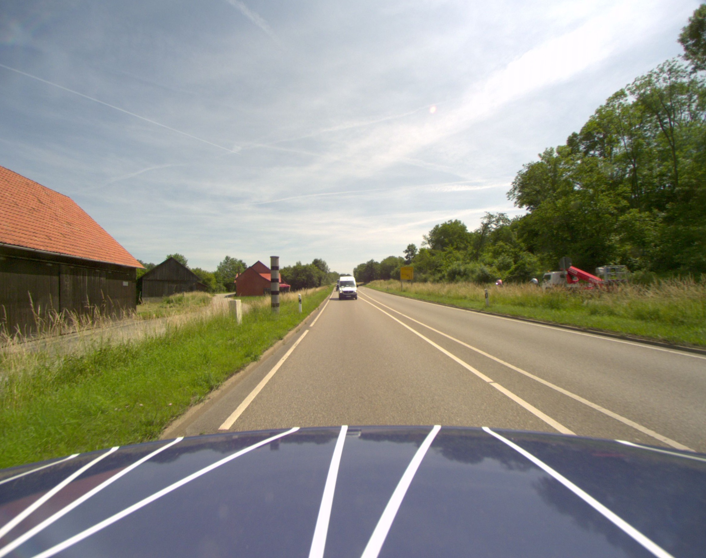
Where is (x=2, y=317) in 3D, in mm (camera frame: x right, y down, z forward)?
(-15429, 1691, 11576)

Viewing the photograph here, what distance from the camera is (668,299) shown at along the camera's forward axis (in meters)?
8.42

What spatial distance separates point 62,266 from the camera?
1529cm

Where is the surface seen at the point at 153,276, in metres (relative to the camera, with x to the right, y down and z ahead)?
(-41.69, -0.51, 56.31)

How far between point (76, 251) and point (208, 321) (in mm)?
14481

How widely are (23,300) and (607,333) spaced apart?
912 inches

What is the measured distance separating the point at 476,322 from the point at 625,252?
27743 mm

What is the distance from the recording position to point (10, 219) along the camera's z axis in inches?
522

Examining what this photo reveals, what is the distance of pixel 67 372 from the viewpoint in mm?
3953

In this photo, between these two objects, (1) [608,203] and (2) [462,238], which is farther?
(2) [462,238]

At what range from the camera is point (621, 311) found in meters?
9.30

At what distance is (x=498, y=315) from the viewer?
12555 millimetres

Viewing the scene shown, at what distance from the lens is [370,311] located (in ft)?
55.6

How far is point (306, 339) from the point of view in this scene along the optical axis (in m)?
8.73

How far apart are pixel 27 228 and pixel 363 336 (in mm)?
18586

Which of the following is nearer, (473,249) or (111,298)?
(111,298)

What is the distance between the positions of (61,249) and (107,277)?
490cm

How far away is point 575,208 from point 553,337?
98.2 feet

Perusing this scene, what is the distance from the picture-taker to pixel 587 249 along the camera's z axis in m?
30.9

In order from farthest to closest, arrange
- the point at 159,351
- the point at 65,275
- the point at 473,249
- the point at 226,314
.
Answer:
1. the point at 473,249
2. the point at 65,275
3. the point at 226,314
4. the point at 159,351

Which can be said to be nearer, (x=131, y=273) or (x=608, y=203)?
(x=131, y=273)

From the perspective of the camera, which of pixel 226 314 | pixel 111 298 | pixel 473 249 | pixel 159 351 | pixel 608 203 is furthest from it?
pixel 473 249

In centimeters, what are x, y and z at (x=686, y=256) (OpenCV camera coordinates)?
(2844, -185, 2432)
